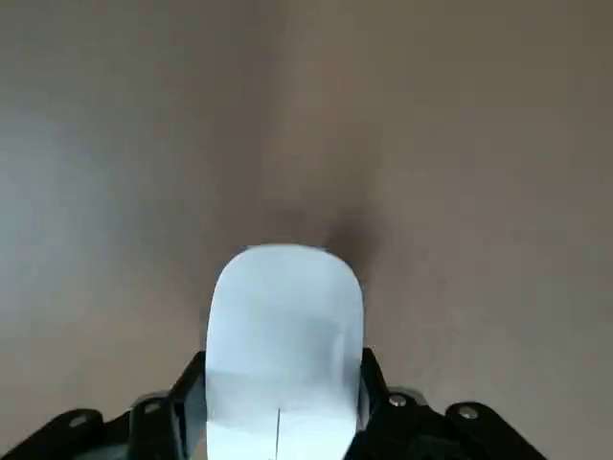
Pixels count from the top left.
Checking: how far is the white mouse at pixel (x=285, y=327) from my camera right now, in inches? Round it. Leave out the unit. 5
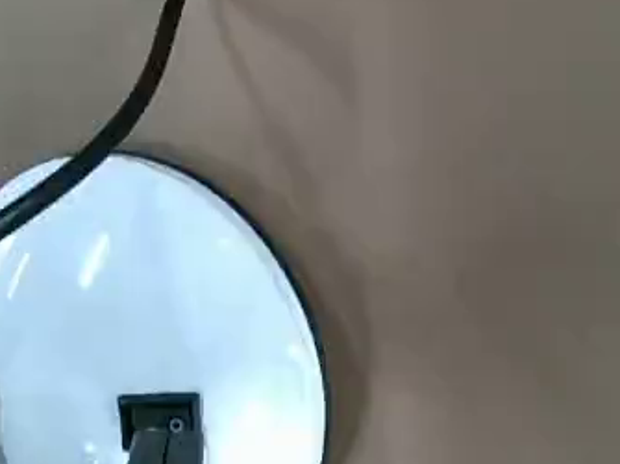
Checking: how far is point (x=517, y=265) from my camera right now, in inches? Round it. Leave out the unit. 7
